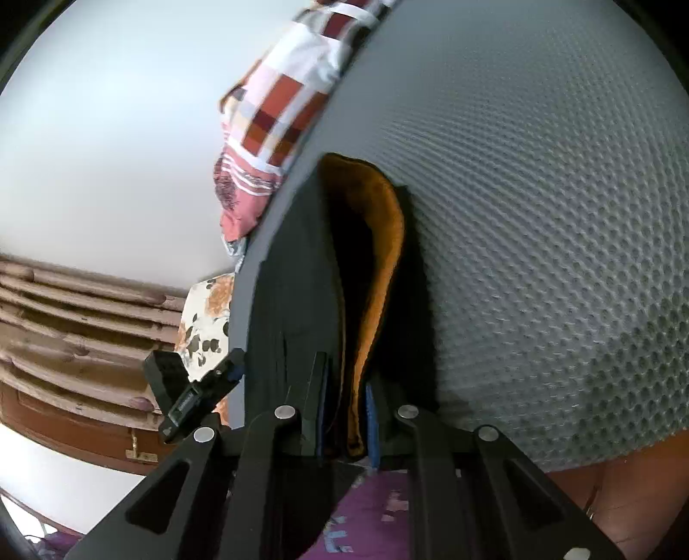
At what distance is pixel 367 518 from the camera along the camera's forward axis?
0.146 metres

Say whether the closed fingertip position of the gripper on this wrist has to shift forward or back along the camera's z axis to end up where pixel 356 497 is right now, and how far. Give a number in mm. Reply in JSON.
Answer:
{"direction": "forward", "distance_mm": 34}

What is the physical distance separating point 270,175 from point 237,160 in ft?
0.275

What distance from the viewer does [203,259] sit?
101.6 centimetres

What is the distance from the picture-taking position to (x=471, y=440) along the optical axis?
0.067m

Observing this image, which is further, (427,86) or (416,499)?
(427,86)

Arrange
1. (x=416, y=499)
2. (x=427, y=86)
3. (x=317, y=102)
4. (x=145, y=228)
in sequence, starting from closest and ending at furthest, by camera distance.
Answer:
(x=416, y=499)
(x=427, y=86)
(x=317, y=102)
(x=145, y=228)

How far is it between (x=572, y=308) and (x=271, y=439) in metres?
0.115

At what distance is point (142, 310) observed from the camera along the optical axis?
103.8 cm

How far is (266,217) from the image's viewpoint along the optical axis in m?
0.583

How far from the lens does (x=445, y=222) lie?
0.141 metres

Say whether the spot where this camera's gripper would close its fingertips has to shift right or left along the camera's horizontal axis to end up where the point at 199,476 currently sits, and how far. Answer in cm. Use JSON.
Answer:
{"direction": "left", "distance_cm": 3.7}

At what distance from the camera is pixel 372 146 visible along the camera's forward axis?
0.733ft

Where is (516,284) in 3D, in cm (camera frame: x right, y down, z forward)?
(7.6, -0.4, 10.0)

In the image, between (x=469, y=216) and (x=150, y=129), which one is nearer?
(x=469, y=216)

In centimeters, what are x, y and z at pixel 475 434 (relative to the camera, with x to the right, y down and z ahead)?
(4.0, 4.3, 6.6)

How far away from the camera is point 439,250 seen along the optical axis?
5.63 inches

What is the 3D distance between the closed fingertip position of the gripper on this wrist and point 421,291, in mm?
62

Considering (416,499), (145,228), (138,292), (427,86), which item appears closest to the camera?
(416,499)

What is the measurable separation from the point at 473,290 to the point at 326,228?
0.080 metres

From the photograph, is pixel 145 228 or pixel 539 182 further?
pixel 145 228

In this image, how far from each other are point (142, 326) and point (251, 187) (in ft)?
3.324

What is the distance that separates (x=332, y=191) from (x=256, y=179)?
421 millimetres

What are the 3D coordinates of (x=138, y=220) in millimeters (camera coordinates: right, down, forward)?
(-762, -270, 741)

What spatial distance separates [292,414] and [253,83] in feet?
1.789

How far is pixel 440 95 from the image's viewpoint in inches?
5.85

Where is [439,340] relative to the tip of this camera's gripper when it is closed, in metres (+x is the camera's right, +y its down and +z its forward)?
(0.050, -0.011, 0.004)
